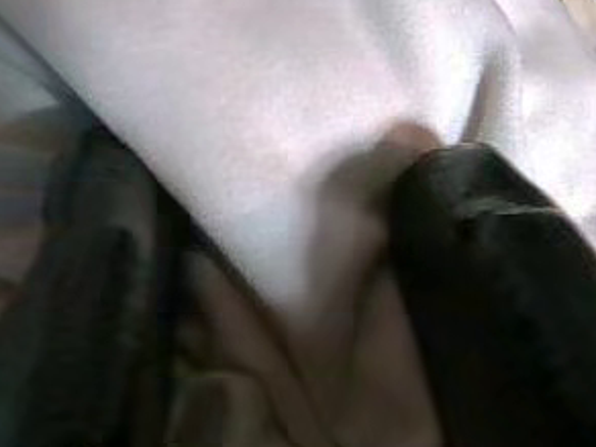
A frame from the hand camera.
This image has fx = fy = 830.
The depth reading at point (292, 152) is 8.7 cm.
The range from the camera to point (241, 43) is 8.7 cm.
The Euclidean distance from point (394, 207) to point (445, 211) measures 0.9 cm.
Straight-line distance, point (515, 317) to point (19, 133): 5.8 cm.
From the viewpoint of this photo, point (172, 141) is 8.3 cm away.
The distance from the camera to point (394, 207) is 8.9 cm.
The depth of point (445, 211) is 8.2 cm.
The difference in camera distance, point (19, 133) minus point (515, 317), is 2.4 cm.
